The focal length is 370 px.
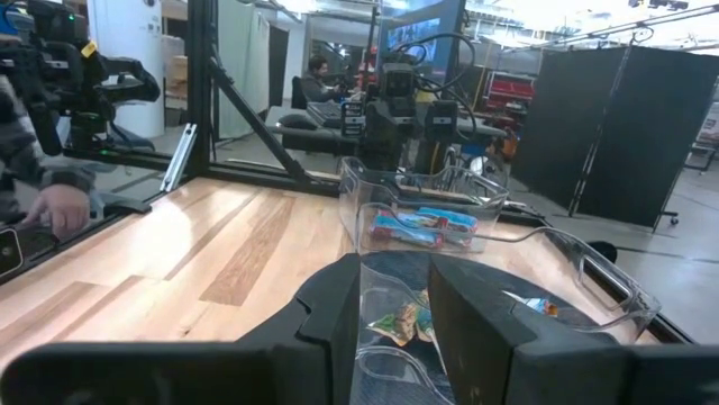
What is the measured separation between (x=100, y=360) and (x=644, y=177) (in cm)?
474.5

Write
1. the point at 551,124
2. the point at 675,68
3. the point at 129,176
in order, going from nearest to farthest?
1. the point at 129,176
2. the point at 675,68
3. the point at 551,124

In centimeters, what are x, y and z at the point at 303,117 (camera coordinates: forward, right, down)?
(116.4, -18.0, -27.9)

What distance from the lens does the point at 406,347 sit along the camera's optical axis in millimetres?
329

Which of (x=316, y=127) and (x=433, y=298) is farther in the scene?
(x=316, y=127)

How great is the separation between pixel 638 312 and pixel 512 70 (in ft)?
16.375

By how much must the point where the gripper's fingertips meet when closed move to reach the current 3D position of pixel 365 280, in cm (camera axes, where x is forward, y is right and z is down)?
(35.1, -0.4, 7.6)

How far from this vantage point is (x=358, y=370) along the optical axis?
1.063 ft

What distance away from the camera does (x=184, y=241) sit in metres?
0.502

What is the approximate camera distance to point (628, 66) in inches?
137.49

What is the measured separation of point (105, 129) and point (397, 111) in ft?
2.027

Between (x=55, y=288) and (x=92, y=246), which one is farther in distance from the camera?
(x=92, y=246)

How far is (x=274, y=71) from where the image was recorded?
4.832 meters

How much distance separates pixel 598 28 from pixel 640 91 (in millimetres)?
1309

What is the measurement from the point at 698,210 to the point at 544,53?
304.8 cm

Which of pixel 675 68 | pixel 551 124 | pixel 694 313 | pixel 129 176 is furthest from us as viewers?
pixel 551 124

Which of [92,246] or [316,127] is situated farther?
[316,127]

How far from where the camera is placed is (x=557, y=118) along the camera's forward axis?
4.274 metres

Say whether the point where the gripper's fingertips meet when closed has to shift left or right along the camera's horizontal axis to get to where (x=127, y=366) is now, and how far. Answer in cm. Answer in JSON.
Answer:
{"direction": "left", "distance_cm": 3.3}

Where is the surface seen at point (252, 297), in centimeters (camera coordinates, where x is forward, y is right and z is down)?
(40.6, -12.0, 10.2)

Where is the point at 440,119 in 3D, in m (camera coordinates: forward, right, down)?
(0.587, 0.130, -0.137)

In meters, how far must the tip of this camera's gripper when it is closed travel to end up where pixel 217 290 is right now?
0.352

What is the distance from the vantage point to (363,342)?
13.93 inches

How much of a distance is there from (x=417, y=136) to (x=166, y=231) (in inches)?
15.84

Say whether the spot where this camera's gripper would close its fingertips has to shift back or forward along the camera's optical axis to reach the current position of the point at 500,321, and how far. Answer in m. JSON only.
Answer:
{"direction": "back", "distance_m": 0.044}

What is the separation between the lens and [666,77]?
344.1 centimetres

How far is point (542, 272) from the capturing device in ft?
1.873
